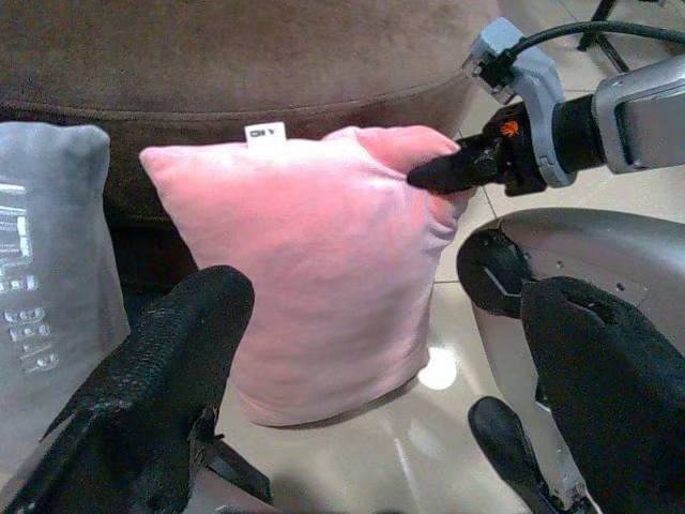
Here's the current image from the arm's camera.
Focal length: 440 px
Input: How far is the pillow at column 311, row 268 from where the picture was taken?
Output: 36.4 centimetres
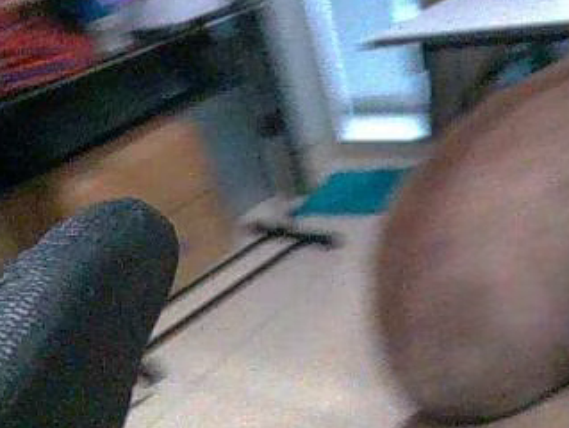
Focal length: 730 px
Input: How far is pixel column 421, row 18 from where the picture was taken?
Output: 121.3 centimetres
